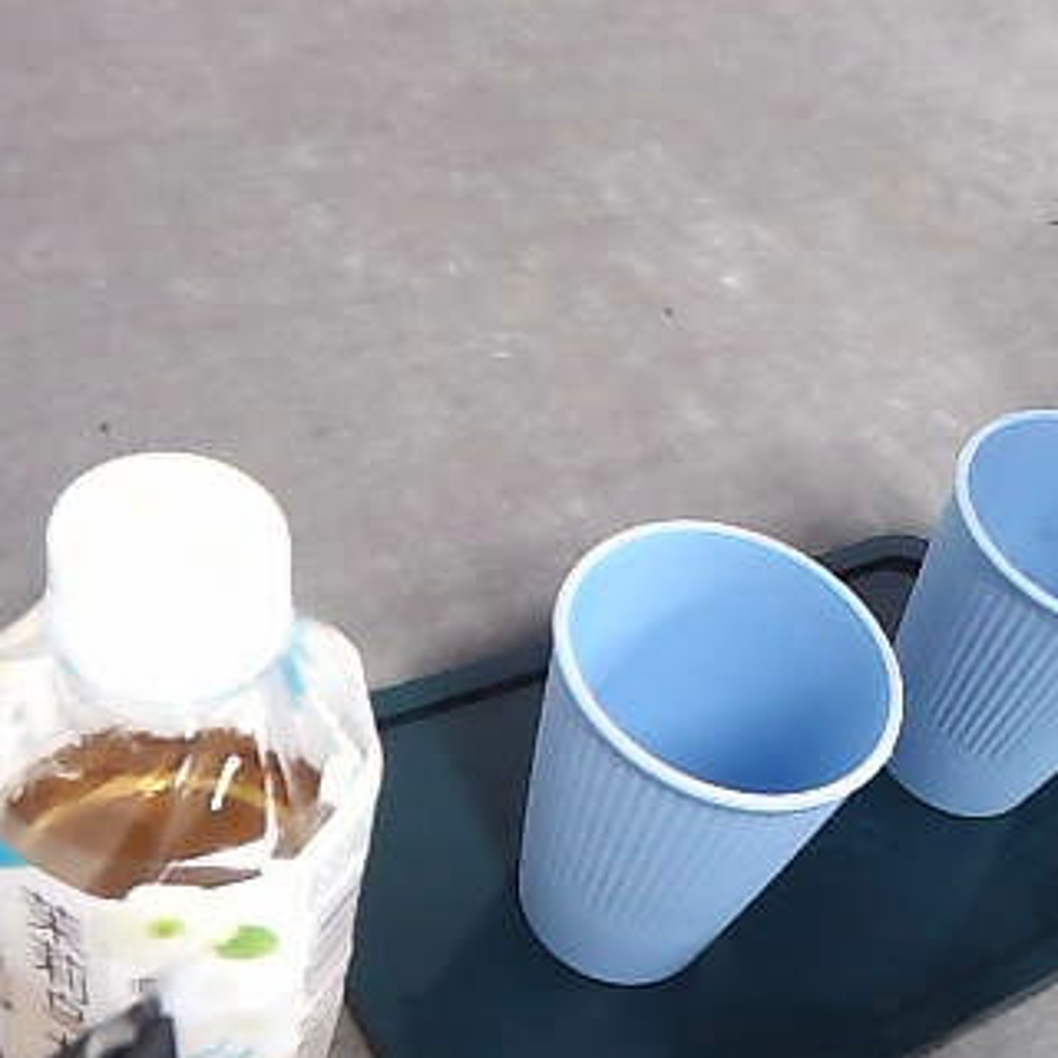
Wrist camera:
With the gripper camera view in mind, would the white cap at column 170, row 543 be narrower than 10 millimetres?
no
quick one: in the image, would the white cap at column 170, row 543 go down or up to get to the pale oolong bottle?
down
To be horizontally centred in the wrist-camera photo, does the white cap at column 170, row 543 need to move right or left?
right
